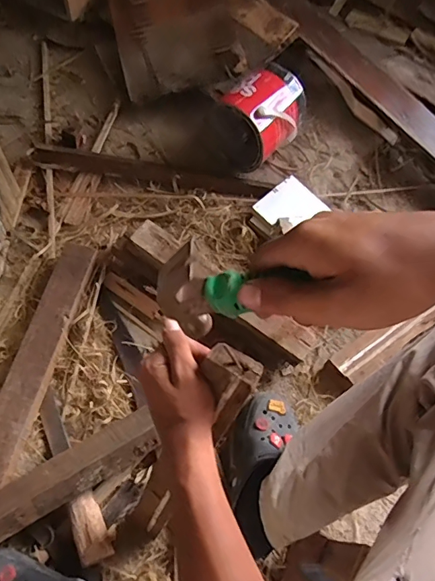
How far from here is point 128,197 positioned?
0.967 meters

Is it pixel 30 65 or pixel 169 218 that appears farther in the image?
pixel 30 65

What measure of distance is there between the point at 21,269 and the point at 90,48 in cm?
64.2

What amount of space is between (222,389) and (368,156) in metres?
0.854

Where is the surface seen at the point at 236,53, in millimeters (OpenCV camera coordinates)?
(38, -516, 1062)

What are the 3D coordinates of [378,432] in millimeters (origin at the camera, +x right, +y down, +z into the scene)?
(198, 177, 567)

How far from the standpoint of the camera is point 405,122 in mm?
1075

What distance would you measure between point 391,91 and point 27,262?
87.8cm

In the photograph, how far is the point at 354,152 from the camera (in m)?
1.091

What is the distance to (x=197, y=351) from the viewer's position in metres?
0.430

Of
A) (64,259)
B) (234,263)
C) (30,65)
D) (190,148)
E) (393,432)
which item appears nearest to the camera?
(393,432)

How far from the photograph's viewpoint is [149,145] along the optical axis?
106.1cm

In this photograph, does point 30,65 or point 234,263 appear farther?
point 30,65

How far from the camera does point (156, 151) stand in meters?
1.045

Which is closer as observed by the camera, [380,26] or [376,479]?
[376,479]

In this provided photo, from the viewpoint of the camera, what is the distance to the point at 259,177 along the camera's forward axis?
1039 mm

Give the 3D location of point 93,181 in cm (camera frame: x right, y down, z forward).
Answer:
(-26.2, -22.7, 97.6)

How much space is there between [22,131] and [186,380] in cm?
87.7

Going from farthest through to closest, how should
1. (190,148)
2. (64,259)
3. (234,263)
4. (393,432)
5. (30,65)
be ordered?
(30,65) → (190,148) → (234,263) → (64,259) → (393,432)

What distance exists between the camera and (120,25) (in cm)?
114.6

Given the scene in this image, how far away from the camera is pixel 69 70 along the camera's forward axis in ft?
3.759

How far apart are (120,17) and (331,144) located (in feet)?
1.950

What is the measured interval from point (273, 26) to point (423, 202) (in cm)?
52.6
